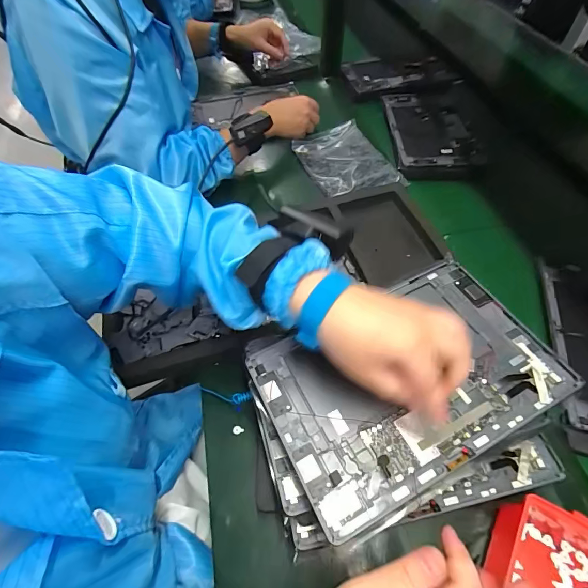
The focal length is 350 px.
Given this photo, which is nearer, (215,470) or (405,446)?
(405,446)

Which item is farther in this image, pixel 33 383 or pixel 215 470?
pixel 215 470

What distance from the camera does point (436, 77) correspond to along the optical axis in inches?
31.55

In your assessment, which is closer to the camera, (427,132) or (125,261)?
(125,261)

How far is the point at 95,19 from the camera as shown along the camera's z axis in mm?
461

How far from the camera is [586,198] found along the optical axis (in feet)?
1.731

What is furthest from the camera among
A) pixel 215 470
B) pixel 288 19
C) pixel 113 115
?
pixel 288 19

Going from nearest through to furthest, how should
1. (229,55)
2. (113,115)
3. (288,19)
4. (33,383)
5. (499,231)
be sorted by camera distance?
(33,383), (113,115), (499,231), (229,55), (288,19)

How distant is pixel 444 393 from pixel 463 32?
1.208m

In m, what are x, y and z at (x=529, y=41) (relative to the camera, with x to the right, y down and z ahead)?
(0.608, -0.652, 0.909)

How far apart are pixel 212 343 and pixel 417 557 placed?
1.024 feet

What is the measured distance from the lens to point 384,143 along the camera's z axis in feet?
2.267

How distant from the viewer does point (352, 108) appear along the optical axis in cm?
81.8

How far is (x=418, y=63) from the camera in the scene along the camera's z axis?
84.3 centimetres

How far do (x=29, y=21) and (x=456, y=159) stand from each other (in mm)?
670

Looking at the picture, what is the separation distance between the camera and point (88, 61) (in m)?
0.457

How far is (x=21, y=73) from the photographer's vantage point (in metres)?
0.504

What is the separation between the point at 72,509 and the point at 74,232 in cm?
17.7

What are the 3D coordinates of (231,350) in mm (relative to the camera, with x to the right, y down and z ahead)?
(-78, 71, 445)

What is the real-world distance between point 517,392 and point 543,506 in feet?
0.312

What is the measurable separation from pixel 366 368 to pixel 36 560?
211 millimetres

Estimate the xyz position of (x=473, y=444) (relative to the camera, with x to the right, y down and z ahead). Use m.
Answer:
(0.146, 0.123, 0.287)

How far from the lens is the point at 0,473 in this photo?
0.157 meters
